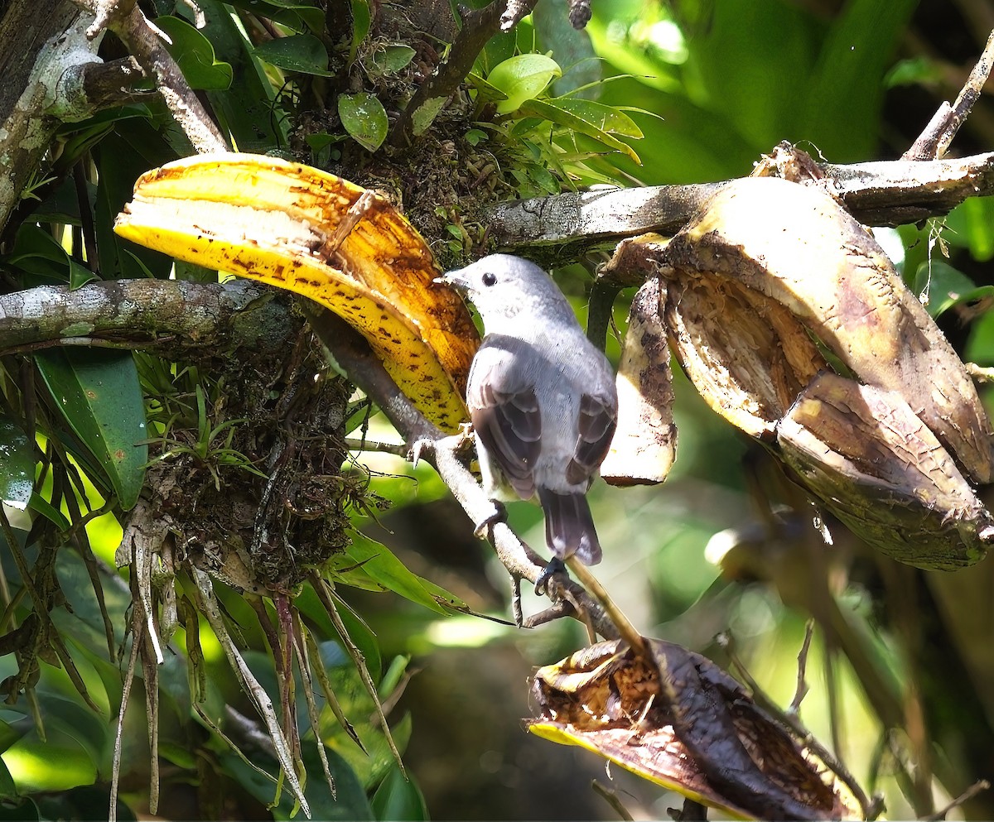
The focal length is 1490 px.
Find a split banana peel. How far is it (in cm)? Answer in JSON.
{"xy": [317, 258], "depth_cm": 49.3}
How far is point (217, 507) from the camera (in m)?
0.55
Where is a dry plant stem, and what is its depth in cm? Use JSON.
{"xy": [248, 683], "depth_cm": 54.4}
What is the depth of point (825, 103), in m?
0.70
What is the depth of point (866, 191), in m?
0.50
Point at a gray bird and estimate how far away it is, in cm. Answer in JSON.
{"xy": [537, 397], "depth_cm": 59.0}
